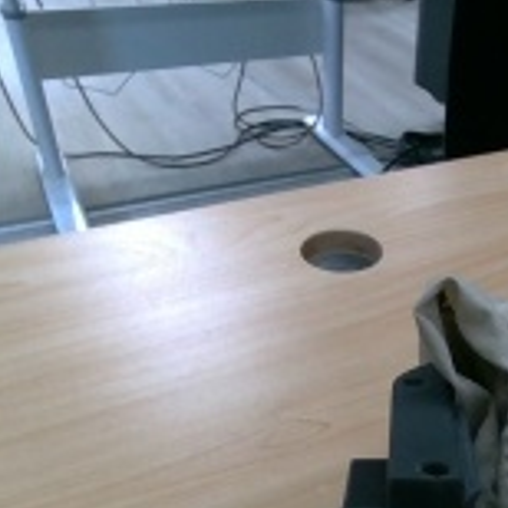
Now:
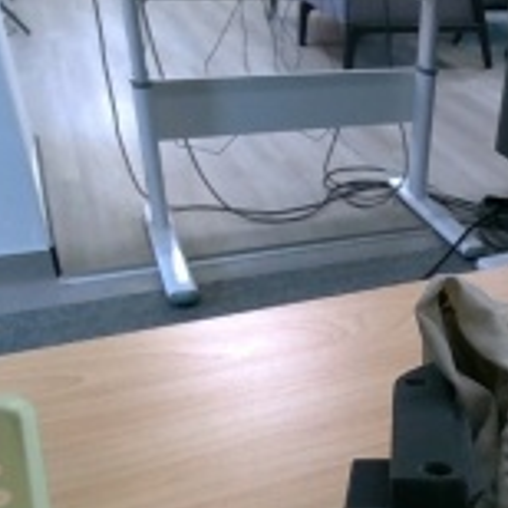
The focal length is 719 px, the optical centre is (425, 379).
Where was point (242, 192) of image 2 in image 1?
[146, 137]
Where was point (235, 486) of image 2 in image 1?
[5, 430]
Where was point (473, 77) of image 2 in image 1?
[393, 10]
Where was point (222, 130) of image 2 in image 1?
[114, 66]
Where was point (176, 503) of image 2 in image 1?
out of view
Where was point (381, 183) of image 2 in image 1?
[295, 122]
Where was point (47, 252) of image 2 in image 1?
out of view
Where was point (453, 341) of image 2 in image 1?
on the gripper
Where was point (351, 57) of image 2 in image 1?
out of view
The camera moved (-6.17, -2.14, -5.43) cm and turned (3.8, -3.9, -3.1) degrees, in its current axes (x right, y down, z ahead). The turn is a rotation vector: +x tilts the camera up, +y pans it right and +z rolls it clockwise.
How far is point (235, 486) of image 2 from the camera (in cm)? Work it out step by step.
Same point in image 1: (5, 430)
Lens distortion: small
With the camera's turn undone = (5, 430) rotated by (-3.8, 3.9, 3.1) degrees = (63, 455)
Shift in x = 63 - 235 = -172 px
Pixels from centre = 63 - 425 = -362 px
Depth = (focal length × move right - pixels from centre × move ahead) / shift = (719 × (-6.17) - (-362) × (-5.43)) / (-172) = (-4436.23 - 1965.66) / (-172) = -6401.89 / (-172) = 37.2 cm
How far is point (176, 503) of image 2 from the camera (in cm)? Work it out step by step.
Same point in image 1: out of view, so can't triangulate
Depth by eye ≈ 35.3 cm
